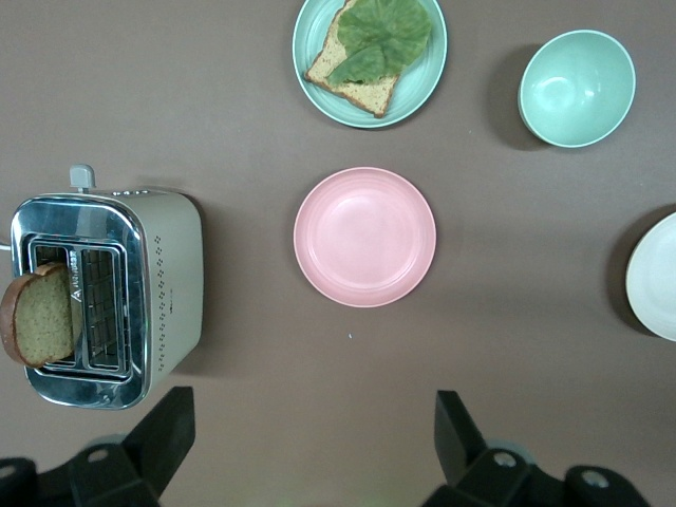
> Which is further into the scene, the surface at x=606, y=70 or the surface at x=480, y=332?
The surface at x=480, y=332
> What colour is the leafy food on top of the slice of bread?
Green
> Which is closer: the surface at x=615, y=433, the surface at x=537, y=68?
The surface at x=537, y=68
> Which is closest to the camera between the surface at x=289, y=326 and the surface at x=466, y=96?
The surface at x=466, y=96
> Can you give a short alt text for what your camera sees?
A robot's view from above of a table with a toaster, bread, plates and a bowl.
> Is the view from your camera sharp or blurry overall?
The image is mostly sharp, with the objects on the table clearly in focus.
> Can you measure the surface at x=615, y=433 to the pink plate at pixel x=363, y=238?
~496 mm
